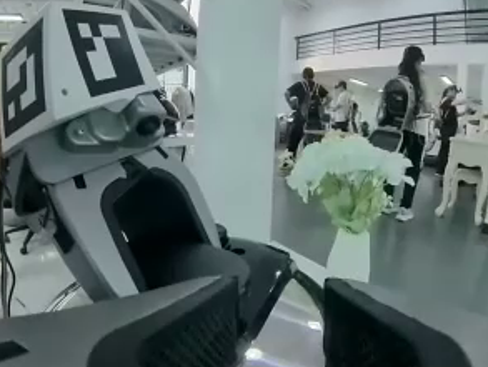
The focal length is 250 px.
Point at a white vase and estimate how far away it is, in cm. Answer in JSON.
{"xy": [348, 252], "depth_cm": 36.7}
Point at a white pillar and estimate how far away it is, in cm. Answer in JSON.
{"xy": [240, 20], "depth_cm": 84.0}
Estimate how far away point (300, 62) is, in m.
7.787
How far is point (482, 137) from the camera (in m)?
2.030
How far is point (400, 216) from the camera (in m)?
2.324
